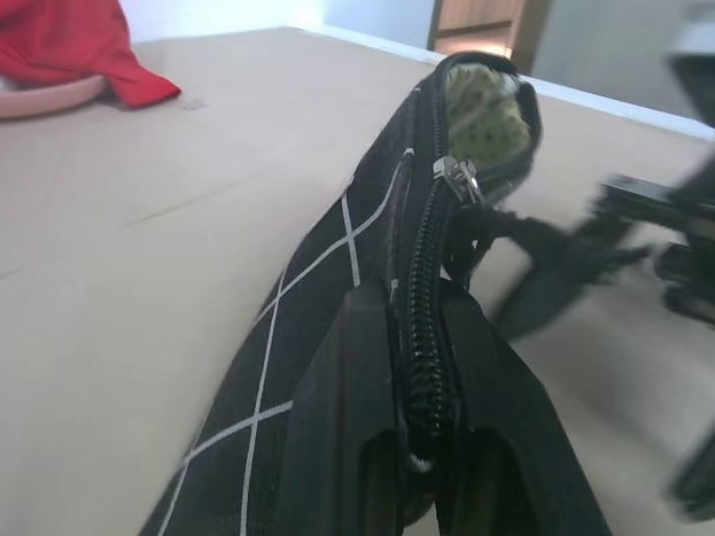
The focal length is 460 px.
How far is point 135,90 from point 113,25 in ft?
0.206

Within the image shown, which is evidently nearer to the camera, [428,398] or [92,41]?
[428,398]

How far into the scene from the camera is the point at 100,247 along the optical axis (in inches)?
9.52

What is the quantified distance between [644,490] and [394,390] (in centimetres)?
14.1

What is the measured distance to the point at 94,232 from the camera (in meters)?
0.252

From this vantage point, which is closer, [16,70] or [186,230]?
[186,230]

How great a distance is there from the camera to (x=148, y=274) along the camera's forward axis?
22.6 cm

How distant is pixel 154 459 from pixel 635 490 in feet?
0.527

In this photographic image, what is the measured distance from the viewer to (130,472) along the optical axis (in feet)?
0.476

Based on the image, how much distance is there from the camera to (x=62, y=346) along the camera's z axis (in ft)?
0.609

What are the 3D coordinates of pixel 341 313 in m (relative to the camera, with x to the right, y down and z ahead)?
(-0.002, 0.007, 0.073)

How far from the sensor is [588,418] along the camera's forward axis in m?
0.173

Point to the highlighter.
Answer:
(489, 108)

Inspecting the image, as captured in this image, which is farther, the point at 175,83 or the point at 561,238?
the point at 175,83

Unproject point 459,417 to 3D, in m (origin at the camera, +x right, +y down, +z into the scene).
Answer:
(0.014, 0.020, 0.060)

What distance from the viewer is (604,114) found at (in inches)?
20.45

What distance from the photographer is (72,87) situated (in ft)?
1.226
